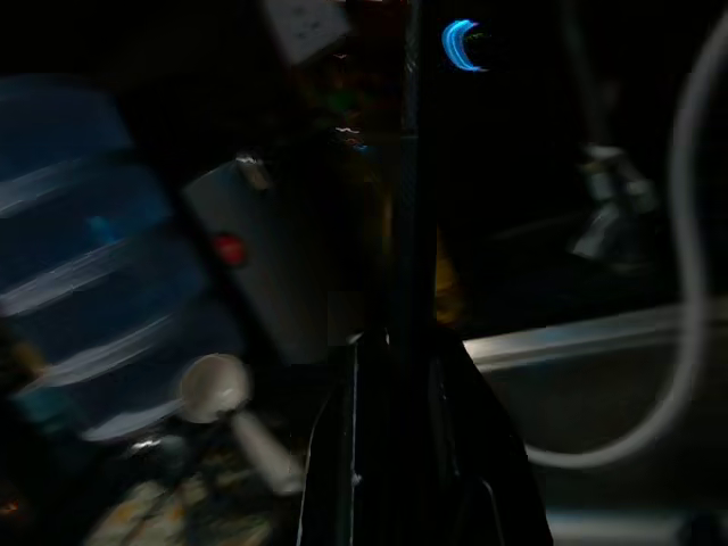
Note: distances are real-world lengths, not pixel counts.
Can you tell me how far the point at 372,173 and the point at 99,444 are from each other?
455 mm

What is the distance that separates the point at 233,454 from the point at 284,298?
0.548ft

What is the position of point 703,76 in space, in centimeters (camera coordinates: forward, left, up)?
(27.2, -20.2, 11.0)

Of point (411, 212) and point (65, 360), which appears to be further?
point (65, 360)

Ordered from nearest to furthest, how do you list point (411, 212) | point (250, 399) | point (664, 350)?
1. point (411, 212)
2. point (664, 350)
3. point (250, 399)

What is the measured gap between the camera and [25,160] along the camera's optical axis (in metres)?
0.47

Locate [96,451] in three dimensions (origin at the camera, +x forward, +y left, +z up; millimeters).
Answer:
(542, 319, -227)

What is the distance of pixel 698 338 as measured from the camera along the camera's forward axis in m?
0.34

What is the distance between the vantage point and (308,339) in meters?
0.51

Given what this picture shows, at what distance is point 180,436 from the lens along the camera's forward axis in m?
0.45

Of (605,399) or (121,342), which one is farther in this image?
(121,342)

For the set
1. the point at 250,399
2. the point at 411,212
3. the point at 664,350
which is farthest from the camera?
the point at 250,399

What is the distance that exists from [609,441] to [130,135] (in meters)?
0.62

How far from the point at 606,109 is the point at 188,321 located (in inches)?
19.83

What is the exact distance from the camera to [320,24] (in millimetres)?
475

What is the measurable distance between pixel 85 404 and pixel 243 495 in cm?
31.9

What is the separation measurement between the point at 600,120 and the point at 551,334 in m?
0.19

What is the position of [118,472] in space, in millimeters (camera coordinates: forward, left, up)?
(471, 254, -220)

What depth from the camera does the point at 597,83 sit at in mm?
383

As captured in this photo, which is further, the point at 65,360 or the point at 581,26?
the point at 65,360

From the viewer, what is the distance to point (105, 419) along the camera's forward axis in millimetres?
550

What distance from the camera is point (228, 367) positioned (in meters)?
0.50

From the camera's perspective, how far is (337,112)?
450 mm
